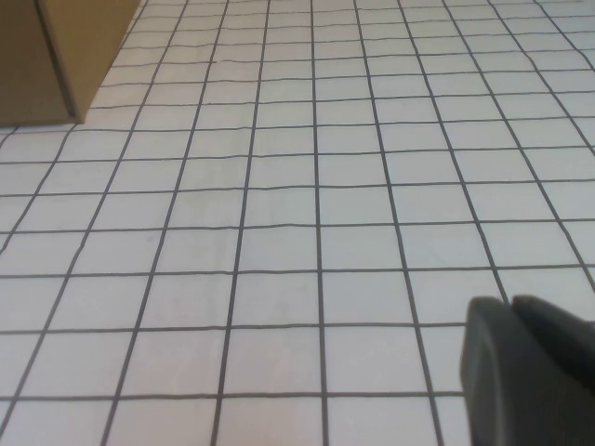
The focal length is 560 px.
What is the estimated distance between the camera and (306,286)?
310mm

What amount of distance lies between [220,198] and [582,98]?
0.969ft

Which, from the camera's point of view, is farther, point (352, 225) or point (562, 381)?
point (352, 225)

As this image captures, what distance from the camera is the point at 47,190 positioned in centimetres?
39.2

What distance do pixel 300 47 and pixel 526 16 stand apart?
23.1cm

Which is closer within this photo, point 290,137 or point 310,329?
point 310,329

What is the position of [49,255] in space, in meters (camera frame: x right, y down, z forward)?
(-0.145, 0.016, 0.342)

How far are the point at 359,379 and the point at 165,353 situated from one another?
97mm

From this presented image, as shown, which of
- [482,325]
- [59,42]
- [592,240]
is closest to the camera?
[482,325]

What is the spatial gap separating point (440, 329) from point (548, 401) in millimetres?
220

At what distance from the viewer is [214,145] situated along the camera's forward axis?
0.424 metres

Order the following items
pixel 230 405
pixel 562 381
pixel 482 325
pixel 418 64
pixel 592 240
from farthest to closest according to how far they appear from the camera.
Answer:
pixel 418 64 > pixel 592 240 > pixel 230 405 > pixel 482 325 > pixel 562 381

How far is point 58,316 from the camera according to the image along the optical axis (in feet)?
1.001

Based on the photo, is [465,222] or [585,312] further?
[465,222]

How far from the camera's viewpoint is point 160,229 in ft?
1.162

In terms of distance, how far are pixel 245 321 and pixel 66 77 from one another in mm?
257

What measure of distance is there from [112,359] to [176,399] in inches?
1.68

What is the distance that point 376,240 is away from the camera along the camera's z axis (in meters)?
0.334

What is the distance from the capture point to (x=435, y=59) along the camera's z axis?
50.8cm

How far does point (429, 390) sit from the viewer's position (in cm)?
25.7

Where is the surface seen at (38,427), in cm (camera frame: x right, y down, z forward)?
(-11.4, 9.0, 25.6)

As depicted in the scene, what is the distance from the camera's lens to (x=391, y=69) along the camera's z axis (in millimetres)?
500

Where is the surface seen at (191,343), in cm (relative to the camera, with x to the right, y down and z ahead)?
(-5.0, 5.8, 28.6)
